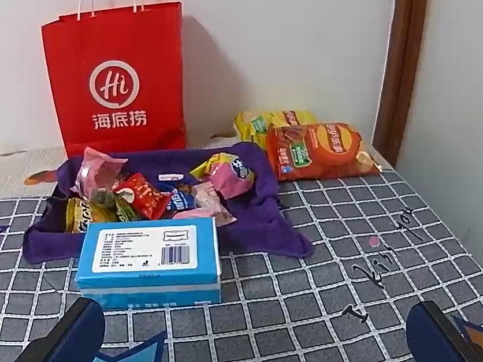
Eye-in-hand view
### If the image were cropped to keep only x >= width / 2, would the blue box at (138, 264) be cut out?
yes

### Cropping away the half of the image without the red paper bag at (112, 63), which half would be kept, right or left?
left

